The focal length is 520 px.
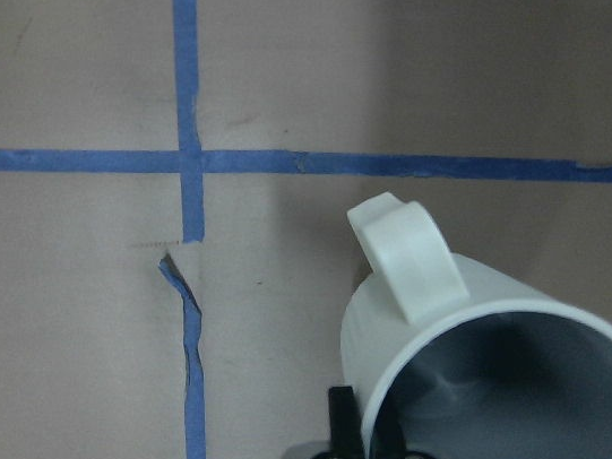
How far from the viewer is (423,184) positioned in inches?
9.50

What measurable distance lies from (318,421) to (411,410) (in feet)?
0.20

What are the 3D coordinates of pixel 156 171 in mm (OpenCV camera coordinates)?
(-68, -26, 239)

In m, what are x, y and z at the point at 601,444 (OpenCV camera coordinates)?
(0.090, 0.066, 0.156)

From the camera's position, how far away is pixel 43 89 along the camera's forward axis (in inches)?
9.08

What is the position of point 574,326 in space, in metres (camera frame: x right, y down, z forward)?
(0.086, 0.031, 0.167)

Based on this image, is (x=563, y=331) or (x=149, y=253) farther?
(x=149, y=253)

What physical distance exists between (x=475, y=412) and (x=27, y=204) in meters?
0.22

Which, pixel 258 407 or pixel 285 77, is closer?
pixel 285 77

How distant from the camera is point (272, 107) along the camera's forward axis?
0.23m

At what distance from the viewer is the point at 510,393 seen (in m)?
0.21

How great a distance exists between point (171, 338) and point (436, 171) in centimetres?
15.1

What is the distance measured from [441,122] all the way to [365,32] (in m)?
0.05

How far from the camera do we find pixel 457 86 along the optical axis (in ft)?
0.76

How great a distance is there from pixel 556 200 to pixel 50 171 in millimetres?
232

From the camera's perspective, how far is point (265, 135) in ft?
0.77

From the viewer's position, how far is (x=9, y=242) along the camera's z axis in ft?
0.81

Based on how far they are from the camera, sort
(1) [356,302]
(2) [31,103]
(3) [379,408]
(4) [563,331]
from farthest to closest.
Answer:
(2) [31,103]
(1) [356,302]
(4) [563,331]
(3) [379,408]

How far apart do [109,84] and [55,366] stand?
14.1 cm

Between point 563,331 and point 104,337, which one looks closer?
point 563,331

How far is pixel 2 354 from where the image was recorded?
0.857 feet

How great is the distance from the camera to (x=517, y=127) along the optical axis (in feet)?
0.77

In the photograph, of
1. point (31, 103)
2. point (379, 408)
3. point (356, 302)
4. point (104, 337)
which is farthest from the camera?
point (104, 337)
